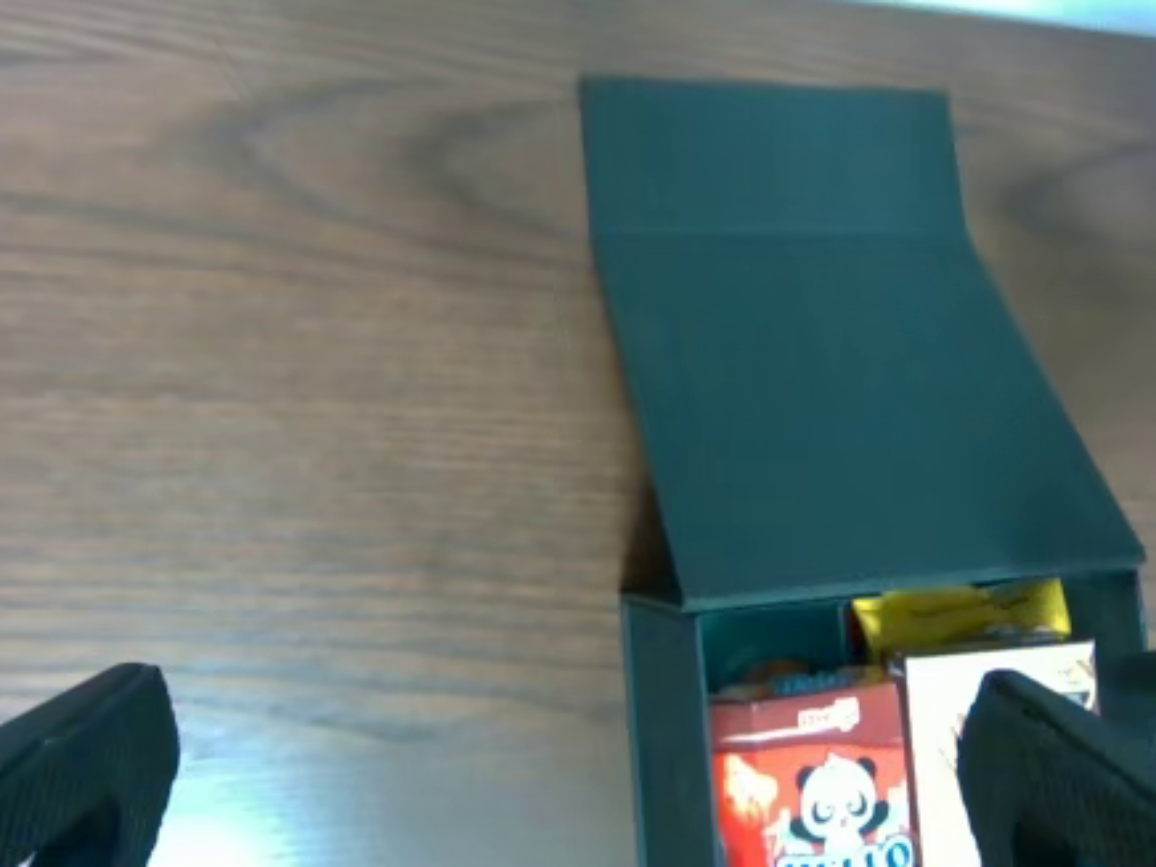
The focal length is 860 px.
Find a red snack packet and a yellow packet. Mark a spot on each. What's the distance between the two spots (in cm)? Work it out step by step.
Red snack packet: pixel (809, 751), depth ≈ 29.7 cm
Yellow packet: pixel (939, 616), depth ≈ 35.0 cm
Difference in the image plane ≈ 7.6 cm
Depth difference = 35.0 − 29.7 = 5.3 cm
Distance = √(difference in the image plane² + depth difference²) = √(7.6² + 5.3²) = 9.3 cm
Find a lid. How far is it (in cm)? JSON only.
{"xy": [868, 460], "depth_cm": 35.0}
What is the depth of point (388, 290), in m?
0.375
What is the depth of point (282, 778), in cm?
34.2
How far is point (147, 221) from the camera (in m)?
0.357
